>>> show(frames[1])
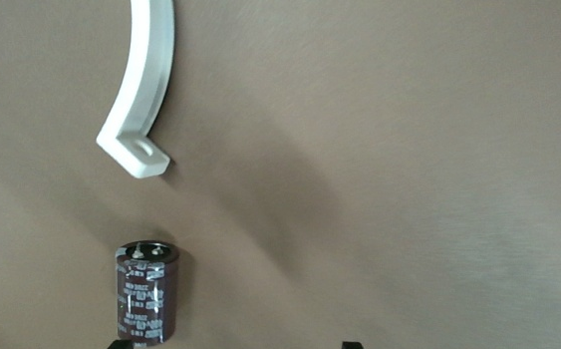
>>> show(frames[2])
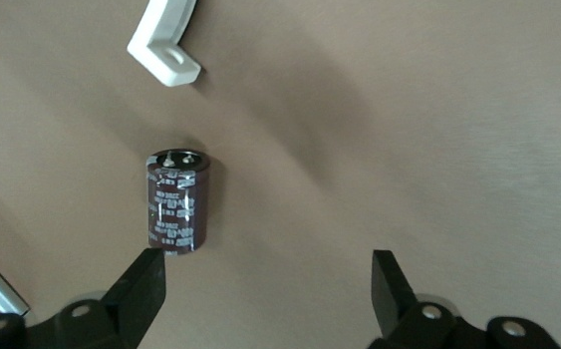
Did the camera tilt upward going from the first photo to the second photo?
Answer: no
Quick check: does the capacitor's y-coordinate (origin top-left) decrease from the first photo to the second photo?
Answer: yes
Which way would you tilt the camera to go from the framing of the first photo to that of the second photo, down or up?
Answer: down
